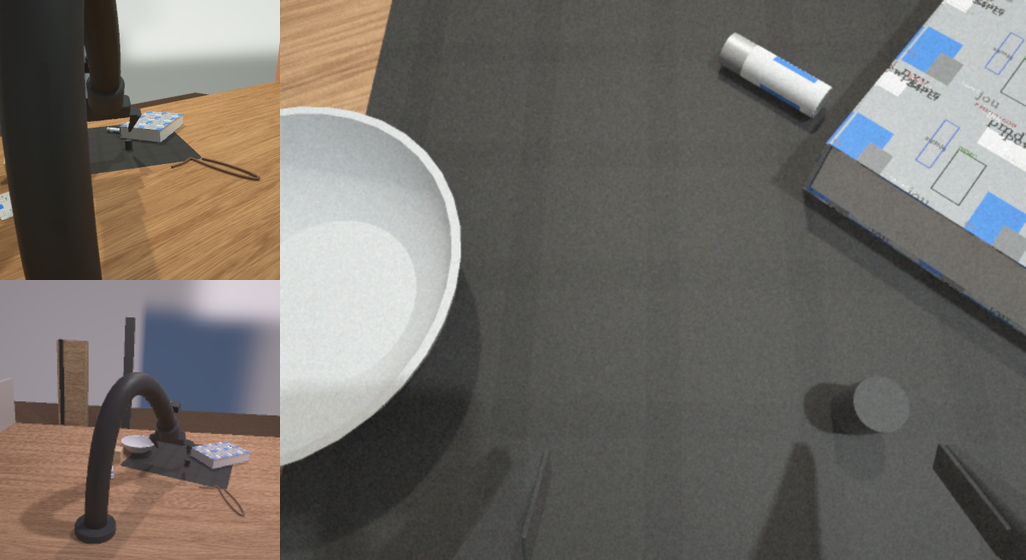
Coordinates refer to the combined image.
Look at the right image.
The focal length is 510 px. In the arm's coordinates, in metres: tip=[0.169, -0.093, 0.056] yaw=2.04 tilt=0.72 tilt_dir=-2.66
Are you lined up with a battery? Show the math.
Battery: pixel (774, 75)
Where the gripper would land if lowered vertically: (720, 458)
Error right in the image ≈ 0.031 m
Error up in the image ≈ 0.155 m
Image right, in the arm's axes = (cos(yaw), sin(yaw)) = (cos(2.04), sin(2.04)) = (-0.452, 0.892)
Image up, in the arm's axes = (-sin(yaw), cos(yaw)) = (-0.892, -0.452)
Move = error right × image right + error up × image up = 0.031 × (-0.452, 0.892) + 0.155 × (-0.892, -0.452) = (-0.152, -0.042) m
New position = tip + move = (0.169, -0.093) + (-0.152, -0.042) = (0.017, -0.135) m
Length of the move = √((-0.152)² + (-0.042)²) = 0.158 m
Lined up (within 0.02 m)? 0.158 ≥ 0.02, so no
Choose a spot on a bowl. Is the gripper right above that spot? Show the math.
Bowl: pixel (355, 270)
Where the gripper would land if lowered vertically: (720, 458)
Error right in the image ≈ -0.140 m
Error up in the image ≈ 0.072 m
Image right, in the arm's axes = (cos(yaw), sin(yaw)) = (cos(2.04), sin(2.04)) = (-0.452, 0.892)
Image up, in the arm's axes = (-sin(yaw), cos(yaw)) = (-0.892, -0.452)
Move = error right × image right + error up × image up = -0.140 × (-0.452, 0.892) + 0.072 × (-0.892, -0.452) = (-0.001, -0.157) m
New position = tip + move = (0.169, -0.093) + (-0.001, -0.157) = (0.168, -0.250) m
Length of the move = √((-0.001)² + (-0.157)²) = 0.157 m
Lined up (within 0.02 m)? 0.157 ≥ 0.02, so no
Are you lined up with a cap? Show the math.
Cap: pixel (870, 406)
Where the gripper would land if lowered vertically: (720, 458)
Error right in the image ≈ 0.046 m
Error up in the image ≈ 0.015 m
Image right, in the arm's axes = (cos(yaw), sin(yaw)) = (cos(2.04), sin(2.04)) = (-0.452, 0.892)
Image up, in the arm's axes = (-sin(yaw), cos(yaw)) = (-0.892, -0.452)
Move = error right × image right + error up × image up = 0.046 × (-0.452, 0.892) + 0.015 × (-0.892, -0.452) = (-0.034, 0.034) m
New position = tip + move = (0.169, -0.093) + (-0.034, 0.034) = (0.135, -0.059) m
Length of the move = √((-0.034)² + 0.034²) = 0.048 m
Lined up (within 0.02 m)? 0.048 ≥ 0.02, so no
